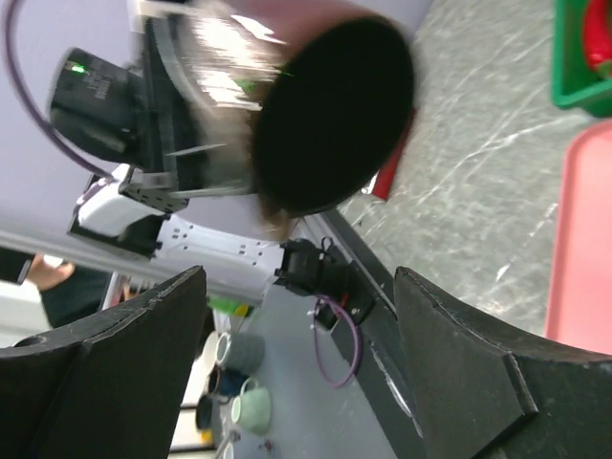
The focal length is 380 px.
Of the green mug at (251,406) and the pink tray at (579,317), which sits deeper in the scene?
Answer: the green mug
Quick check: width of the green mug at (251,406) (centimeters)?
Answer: 8.2 centimeters
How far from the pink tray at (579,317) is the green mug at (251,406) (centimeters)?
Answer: 63.1 centimeters
